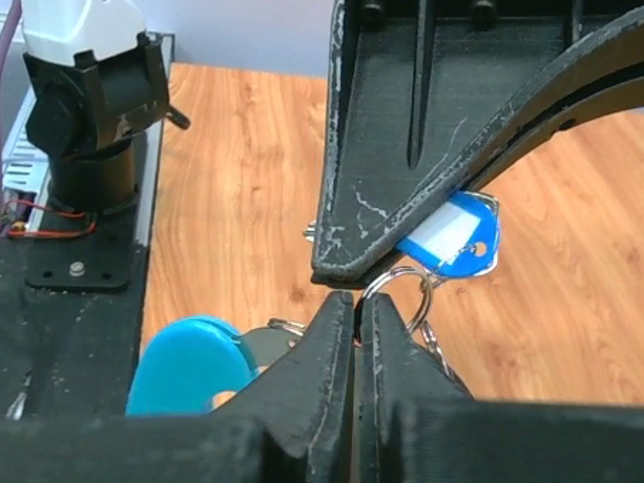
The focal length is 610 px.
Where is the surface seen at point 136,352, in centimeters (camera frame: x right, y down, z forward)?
(-12.7, 7.7, 42.9)

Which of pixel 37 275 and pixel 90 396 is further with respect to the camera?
pixel 37 275

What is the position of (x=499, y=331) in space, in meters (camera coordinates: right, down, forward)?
(0.147, 0.074, 0.497)

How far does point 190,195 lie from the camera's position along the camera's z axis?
1.817ft

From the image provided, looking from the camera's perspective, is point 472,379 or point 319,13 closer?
point 472,379

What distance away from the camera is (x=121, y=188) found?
1.620ft

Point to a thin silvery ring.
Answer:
[396, 282]

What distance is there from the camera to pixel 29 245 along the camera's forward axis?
0.473 meters

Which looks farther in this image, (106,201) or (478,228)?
(106,201)

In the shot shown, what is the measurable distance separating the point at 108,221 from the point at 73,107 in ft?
0.381

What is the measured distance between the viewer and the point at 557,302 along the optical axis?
1.749ft

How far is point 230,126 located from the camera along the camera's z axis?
0.642 m

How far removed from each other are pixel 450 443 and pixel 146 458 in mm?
17

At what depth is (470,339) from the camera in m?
0.487

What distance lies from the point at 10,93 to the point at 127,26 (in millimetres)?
271

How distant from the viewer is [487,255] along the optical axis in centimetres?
15.2

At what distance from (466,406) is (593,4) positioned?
0.147m

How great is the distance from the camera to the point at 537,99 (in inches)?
5.83
